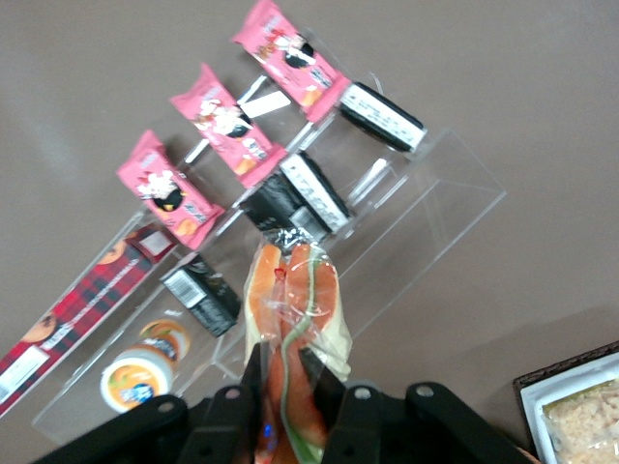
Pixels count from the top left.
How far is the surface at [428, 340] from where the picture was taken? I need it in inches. ~19.9 in
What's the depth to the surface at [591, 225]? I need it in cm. ~48.3 cm
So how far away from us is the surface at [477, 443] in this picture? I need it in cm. ~8.4 cm
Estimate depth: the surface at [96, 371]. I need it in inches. ~19.2 in
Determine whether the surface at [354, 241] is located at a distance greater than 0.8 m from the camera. No
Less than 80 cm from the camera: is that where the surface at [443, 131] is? Yes
